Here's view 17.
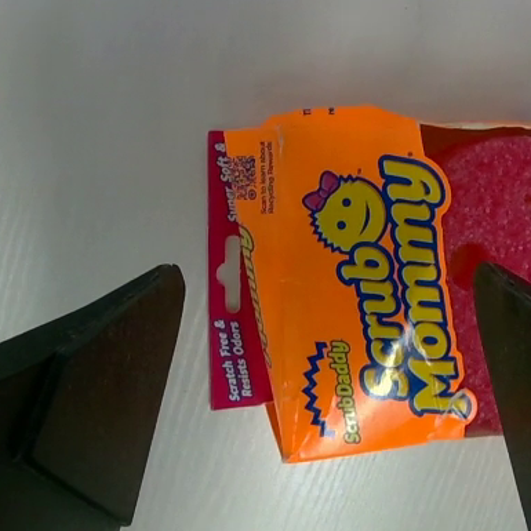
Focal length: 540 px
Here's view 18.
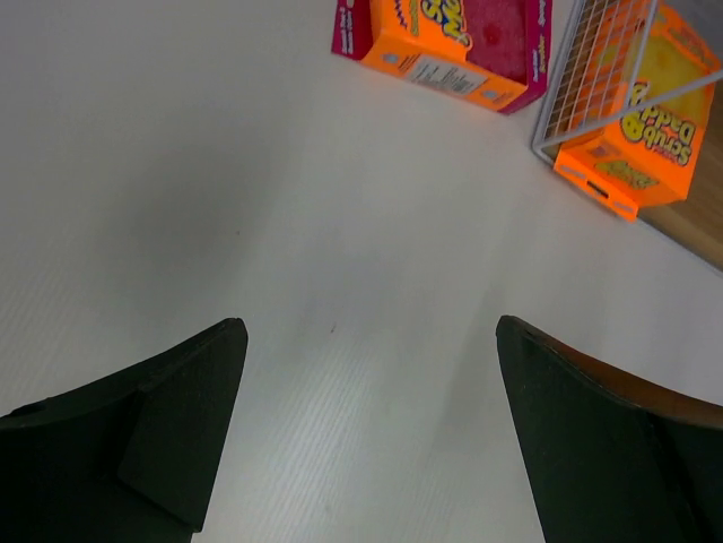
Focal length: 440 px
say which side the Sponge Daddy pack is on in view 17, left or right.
Right.
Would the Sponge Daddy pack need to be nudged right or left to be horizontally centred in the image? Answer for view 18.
Left.
